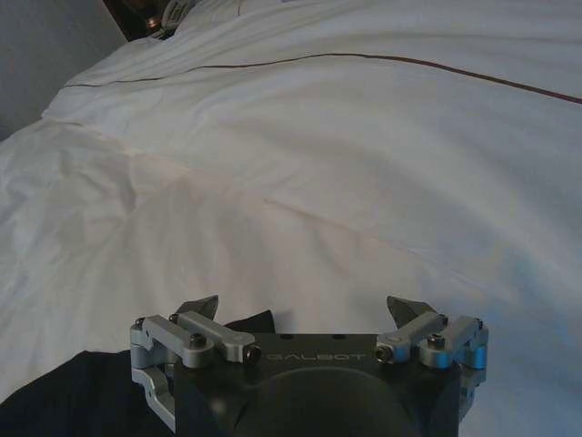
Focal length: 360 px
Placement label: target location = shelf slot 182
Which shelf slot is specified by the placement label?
Shelf slot 182
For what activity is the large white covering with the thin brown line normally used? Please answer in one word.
Sleeping
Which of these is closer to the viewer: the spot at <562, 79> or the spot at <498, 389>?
The spot at <498, 389> is closer.
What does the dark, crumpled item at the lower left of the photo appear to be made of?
It appears to be made of fabric.
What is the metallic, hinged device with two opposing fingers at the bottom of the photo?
A robotic gripper
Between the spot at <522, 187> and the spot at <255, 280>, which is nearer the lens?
I'd say the spot at <522, 187>.
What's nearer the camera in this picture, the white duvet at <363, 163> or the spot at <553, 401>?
The spot at <553, 401>, it seems.
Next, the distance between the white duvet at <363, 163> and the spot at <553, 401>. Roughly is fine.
0.21 m or so.
